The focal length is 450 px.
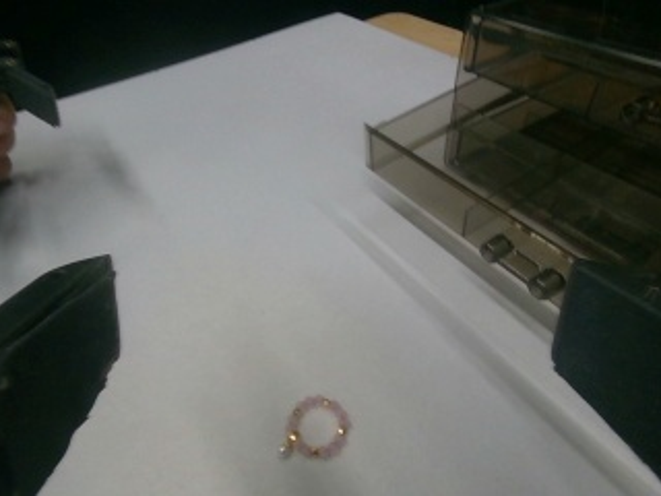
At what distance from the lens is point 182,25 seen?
0.53 meters

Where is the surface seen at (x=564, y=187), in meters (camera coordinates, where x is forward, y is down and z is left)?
(0.249, -0.032, -0.123)

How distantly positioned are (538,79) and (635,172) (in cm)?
6.5

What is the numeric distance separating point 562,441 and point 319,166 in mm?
227

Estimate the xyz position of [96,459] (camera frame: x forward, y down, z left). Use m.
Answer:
(0.186, 0.092, 0.102)

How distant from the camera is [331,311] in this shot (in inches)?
9.42

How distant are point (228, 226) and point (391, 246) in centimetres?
10.6

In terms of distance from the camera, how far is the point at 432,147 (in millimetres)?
311

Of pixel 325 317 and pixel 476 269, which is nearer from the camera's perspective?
pixel 325 317

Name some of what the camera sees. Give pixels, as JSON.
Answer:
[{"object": "beaded ring", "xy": [317, 428]}]

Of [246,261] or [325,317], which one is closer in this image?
[325,317]

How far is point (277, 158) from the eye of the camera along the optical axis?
347mm

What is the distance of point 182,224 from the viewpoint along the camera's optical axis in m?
0.30

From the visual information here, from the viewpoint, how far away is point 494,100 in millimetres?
271

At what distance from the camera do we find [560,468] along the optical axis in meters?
0.18

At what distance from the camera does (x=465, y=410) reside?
19.8 centimetres

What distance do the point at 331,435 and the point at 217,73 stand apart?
40.4 cm

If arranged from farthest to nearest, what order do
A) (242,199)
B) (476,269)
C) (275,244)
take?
(242,199), (275,244), (476,269)
